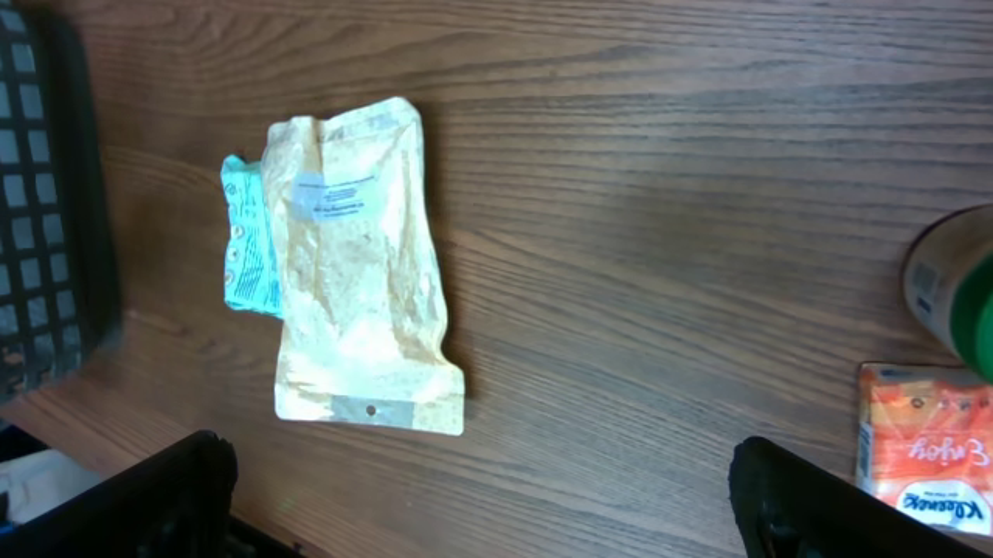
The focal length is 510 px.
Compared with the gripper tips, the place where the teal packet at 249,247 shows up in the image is higher.
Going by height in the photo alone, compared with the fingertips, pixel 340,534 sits lower.
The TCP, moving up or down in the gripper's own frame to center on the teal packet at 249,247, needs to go 7.2 centimetres down.
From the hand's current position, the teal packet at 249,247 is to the left.
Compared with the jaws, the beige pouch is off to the left.
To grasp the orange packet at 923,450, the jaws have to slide right.
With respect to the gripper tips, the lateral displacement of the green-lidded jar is 17.7 centimetres to the right.
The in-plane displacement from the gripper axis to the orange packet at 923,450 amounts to 20.1 centimetres to the right and 9.9 centimetres down.
